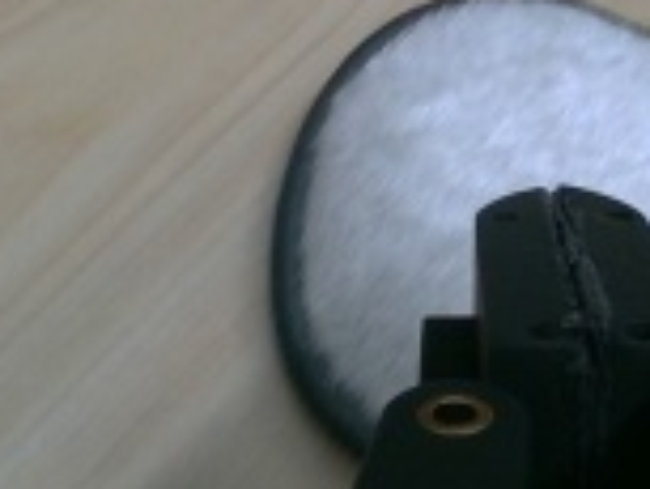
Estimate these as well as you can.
Operator: distance from camera to pixel [380, 274] (mm)? Answer in JSON.
Robot: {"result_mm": 150}
Operator: distance from camera to pixel [618, 423] (mm)? Answer in JSON.
Robot: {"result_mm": 77}
Operator: distance from camera to pixel [333, 308] (mm)? Answer in JSON.
Robot: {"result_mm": 152}
Operator: distance from camera to pixel [125, 291] (mm)? Answer in JSON.
Robot: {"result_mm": 159}
Operator: distance from camera to pixel [320, 321] (mm)? Answer in JSON.
Robot: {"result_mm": 152}
Operator: distance from camera to pixel [142, 193] (mm)? Answer in JSON.
Robot: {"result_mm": 168}
Operator: I'd like the distance from the camera to pixel [333, 355]. In mm, please. Answer in JSON.
Robot: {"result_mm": 149}
